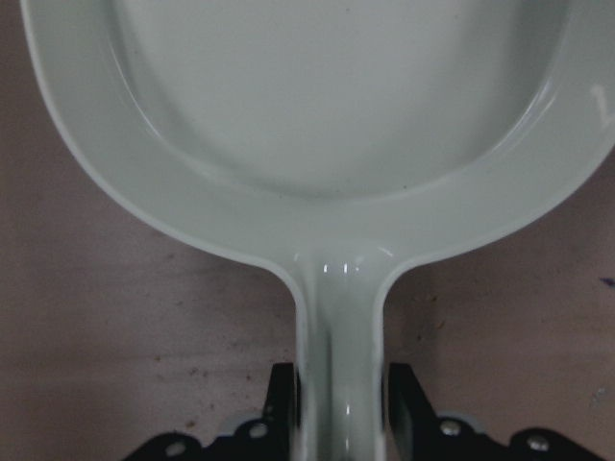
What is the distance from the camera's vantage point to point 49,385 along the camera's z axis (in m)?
0.237

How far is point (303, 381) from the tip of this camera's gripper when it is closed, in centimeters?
1.8

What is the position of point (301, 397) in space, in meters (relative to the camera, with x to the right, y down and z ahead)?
(-0.003, 0.055, 0.149)

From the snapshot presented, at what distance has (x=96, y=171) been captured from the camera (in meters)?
0.163

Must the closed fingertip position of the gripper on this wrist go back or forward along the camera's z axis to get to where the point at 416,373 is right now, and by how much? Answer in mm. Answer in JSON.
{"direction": "forward", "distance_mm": 67}

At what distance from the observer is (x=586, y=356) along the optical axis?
22.2cm

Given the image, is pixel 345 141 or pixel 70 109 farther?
pixel 345 141

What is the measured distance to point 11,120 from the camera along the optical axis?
0.694 ft

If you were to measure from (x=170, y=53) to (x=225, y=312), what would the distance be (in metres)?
0.124

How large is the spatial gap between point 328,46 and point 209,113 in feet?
0.200

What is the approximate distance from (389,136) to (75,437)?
22.9 cm

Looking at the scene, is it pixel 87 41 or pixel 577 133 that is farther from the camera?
pixel 87 41

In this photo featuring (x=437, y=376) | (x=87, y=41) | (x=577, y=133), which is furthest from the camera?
(x=437, y=376)

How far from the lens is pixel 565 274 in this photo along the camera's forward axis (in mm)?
214

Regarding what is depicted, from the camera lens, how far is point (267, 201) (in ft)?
0.673

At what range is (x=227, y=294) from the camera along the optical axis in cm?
22.3

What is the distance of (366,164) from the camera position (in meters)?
0.205

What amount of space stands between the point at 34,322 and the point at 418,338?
0.198 metres

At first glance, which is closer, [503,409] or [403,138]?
[403,138]

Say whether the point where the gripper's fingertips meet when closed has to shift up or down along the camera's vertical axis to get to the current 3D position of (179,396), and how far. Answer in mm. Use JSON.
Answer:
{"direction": "down", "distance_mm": 30}

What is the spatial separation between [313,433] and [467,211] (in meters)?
0.096

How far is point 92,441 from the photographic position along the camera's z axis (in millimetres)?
242

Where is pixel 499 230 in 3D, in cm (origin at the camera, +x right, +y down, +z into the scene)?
(6.2, 0.0, 14.7)

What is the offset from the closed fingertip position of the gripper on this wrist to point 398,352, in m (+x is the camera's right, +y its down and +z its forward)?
(0.033, 0.004, 0.066)

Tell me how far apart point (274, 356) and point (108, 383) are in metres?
0.090

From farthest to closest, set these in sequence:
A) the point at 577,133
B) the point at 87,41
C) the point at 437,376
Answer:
the point at 437,376
the point at 87,41
the point at 577,133

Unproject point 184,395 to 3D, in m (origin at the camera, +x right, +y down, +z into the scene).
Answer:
(-0.066, 0.087, 0.235)
